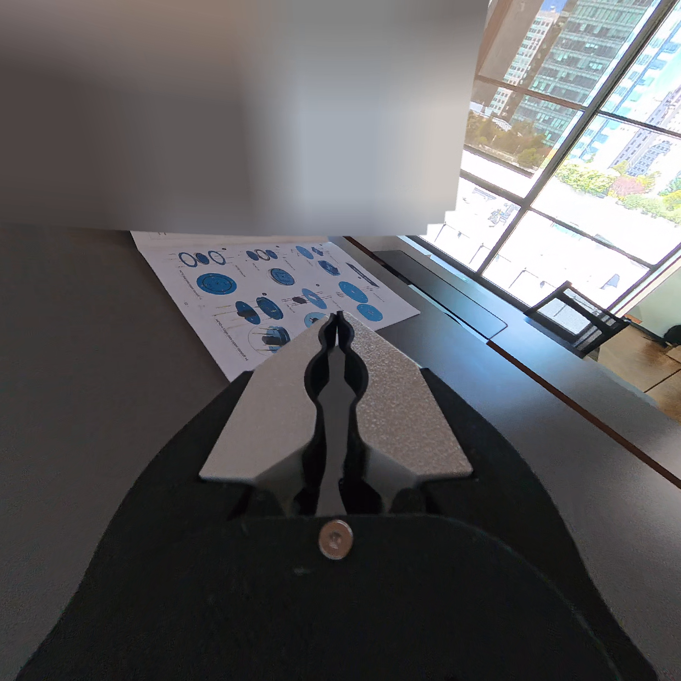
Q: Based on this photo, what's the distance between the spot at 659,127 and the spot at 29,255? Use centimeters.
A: roughly 370 cm
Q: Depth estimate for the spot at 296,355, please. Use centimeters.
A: roughly 10 cm
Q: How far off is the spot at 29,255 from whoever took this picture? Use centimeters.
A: roughly 25 cm
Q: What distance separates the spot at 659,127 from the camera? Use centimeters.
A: roughly 220 cm
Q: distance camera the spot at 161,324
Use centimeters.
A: roughly 24 cm
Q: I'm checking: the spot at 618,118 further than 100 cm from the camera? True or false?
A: true
